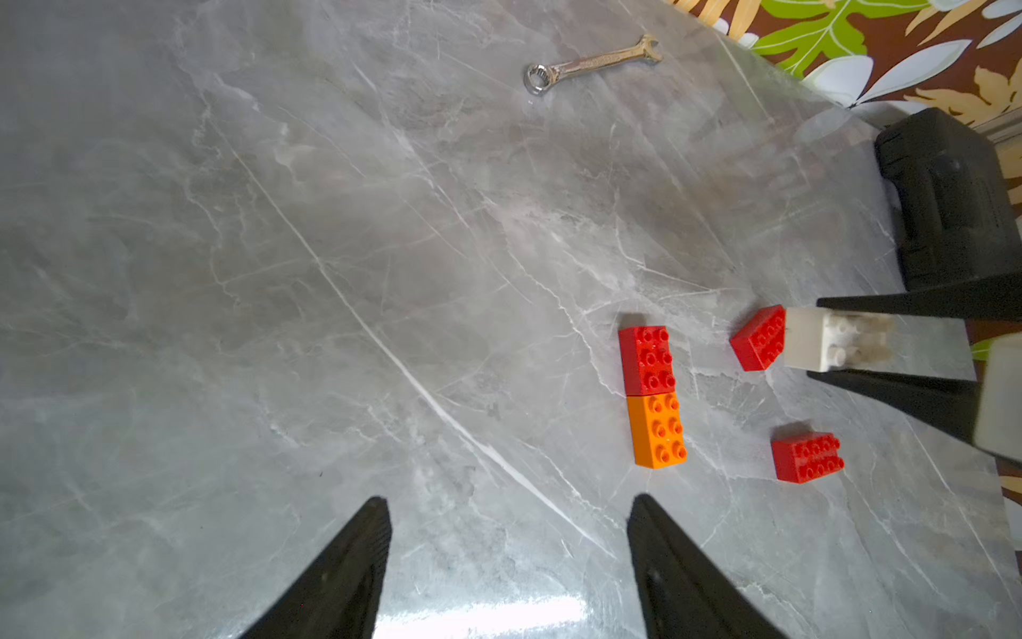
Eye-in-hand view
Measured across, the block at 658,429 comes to 1.5 in.
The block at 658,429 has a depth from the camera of 10.1 in.
